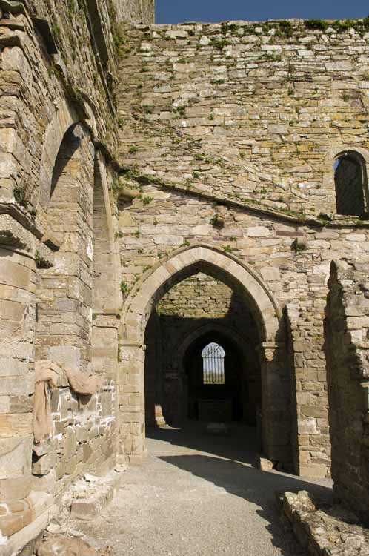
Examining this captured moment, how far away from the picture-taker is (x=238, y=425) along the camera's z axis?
14.8 meters

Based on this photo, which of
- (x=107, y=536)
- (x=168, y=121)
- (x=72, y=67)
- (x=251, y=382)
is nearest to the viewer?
(x=107, y=536)

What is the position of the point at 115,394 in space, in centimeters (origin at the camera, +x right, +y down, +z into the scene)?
(-114, 194, 818)

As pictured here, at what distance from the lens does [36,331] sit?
19.4 ft

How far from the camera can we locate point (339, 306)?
4.96 metres

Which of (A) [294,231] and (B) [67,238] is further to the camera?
(A) [294,231]

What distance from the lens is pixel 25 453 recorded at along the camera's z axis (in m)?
3.66

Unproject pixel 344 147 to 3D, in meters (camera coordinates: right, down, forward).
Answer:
(3.20, -2.60, 9.85)

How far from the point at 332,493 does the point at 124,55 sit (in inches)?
354

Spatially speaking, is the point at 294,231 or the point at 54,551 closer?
the point at 54,551

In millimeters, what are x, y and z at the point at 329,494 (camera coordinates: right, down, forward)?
(1655, 2476, 5625)

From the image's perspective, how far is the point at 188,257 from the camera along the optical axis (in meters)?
8.83

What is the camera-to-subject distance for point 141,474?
7348 millimetres

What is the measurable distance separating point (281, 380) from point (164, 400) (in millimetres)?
6842

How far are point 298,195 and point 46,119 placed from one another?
6.16 meters

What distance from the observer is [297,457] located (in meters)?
7.51

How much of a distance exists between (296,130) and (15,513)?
342 inches

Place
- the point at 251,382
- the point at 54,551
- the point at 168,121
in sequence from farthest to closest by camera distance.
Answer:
the point at 251,382 → the point at 168,121 → the point at 54,551

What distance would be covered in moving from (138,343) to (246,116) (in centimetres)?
511

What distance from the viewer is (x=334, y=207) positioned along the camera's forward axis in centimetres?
962

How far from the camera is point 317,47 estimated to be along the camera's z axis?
1027 centimetres

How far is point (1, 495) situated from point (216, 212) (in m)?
6.47

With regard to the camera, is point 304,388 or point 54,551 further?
point 304,388
